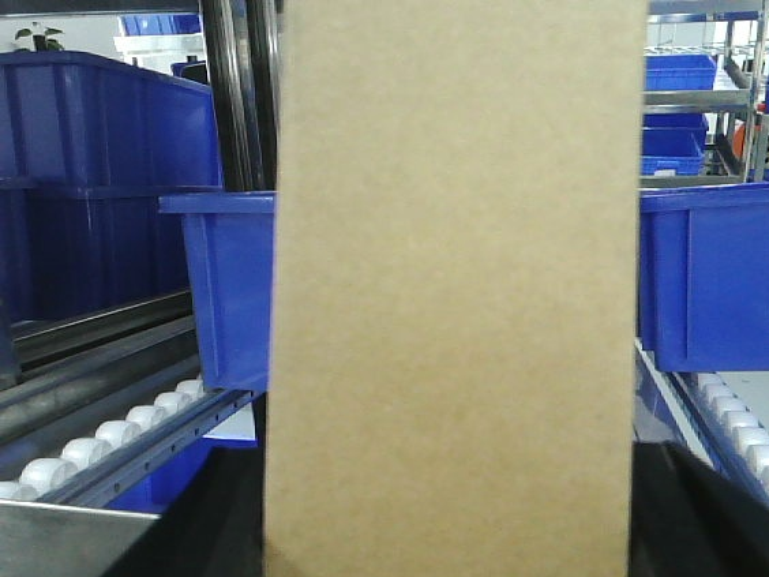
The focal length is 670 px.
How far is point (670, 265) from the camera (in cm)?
61.9
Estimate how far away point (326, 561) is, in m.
0.087
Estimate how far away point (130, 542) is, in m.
0.334
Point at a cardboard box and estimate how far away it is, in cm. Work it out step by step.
Pixel: (457, 313)
Edge pixels: (274, 321), (634, 333)
Size in the image = √((634 − 274)² + (333 − 321)²) = 360 px
Real size ≈ 4.6 cm
Depth = focal length × real size ÷ size in the image = 670 × 4.6 ÷ 360 = 8.6 cm
